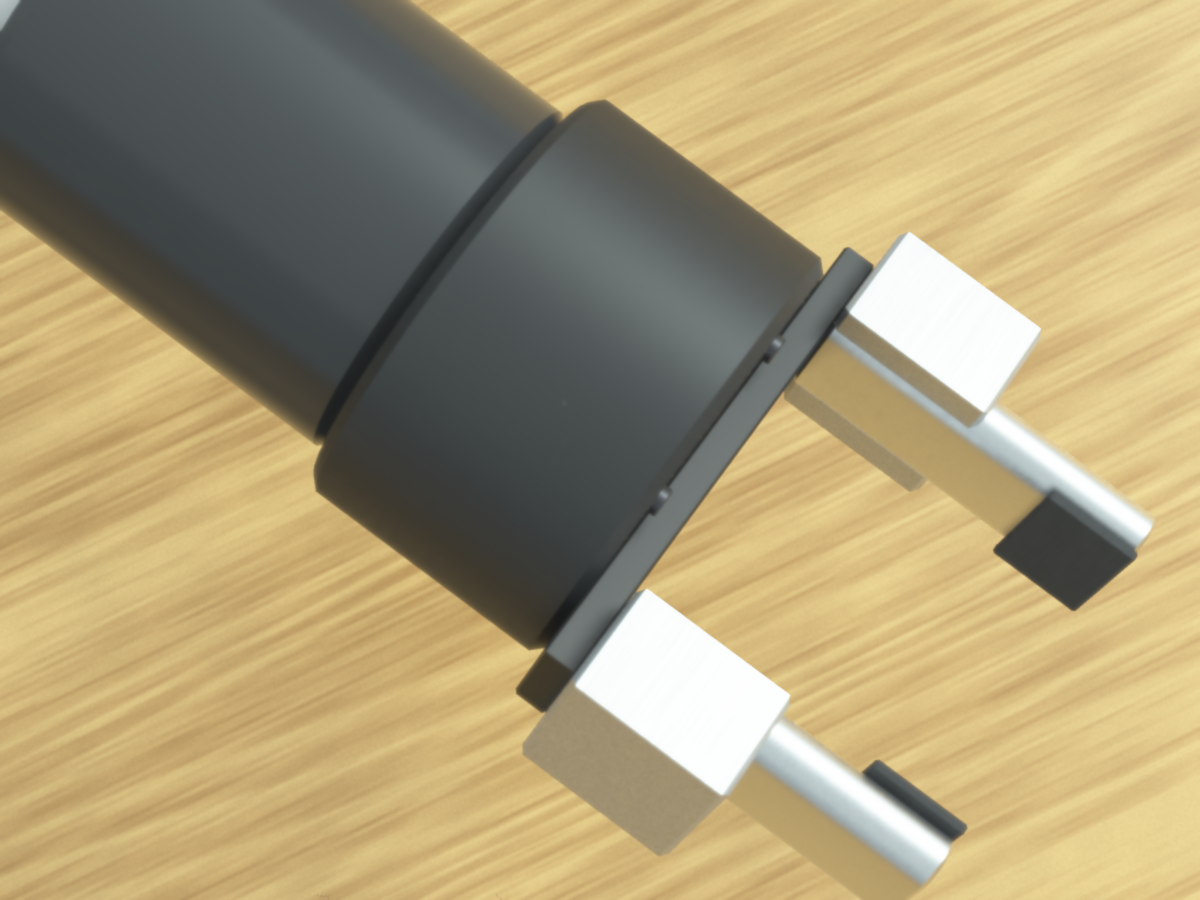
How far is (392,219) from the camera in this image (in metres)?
0.419

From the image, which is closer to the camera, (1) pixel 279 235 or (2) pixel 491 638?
(1) pixel 279 235

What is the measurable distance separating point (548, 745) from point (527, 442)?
50 mm

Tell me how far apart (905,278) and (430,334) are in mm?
86

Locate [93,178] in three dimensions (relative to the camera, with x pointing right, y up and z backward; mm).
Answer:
(-77, 41, -427)

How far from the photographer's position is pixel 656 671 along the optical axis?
1.365ft

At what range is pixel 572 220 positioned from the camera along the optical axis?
417 millimetres

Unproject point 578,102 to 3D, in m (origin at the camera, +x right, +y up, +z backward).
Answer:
(-0.005, 0.085, -0.691)

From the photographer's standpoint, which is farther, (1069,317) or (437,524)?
(1069,317)

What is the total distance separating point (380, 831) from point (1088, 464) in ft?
0.626

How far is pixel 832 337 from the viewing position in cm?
45.7

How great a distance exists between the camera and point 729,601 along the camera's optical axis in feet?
2.206

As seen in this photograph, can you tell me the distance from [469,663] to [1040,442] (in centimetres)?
24.3

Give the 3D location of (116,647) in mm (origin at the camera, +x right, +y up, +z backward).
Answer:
(-115, -47, -671)

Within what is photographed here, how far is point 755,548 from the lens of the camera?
0.674 m

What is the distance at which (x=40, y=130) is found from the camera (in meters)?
0.427

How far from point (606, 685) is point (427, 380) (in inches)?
2.05

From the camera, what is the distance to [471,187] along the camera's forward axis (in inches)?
16.62

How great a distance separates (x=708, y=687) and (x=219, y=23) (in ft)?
0.405

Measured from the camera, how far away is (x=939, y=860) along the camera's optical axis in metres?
0.421

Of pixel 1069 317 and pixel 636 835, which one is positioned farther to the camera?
pixel 1069 317
